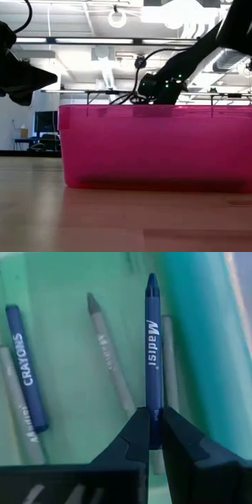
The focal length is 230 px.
I'd like to know the distance between the surface at (52, 284) and the dark blue wax crayon at (151, 350). Use millimetres.
Around 94 mm.

Compute the depth of the dark blue wax crayon at (151, 350) in camera coordinates. Use millimetres.
Around 104 mm.

how far between the surface at (251, 319) and the surface at (123, 321)
Use millimetres.
Around 90 mm.

Give an estimate of the distance between the surface at (20, 480) and the surface at (44, 288). Use millimetres.
Around 148 mm.

Say how far the surface at (20, 334) is from the surface at (64, 463). Use millimetres.
Around 84 mm.

Tell me how far into the scene the surface at (251, 319) sits, measured from the camera. Use millimetres.
Around 154 mm.

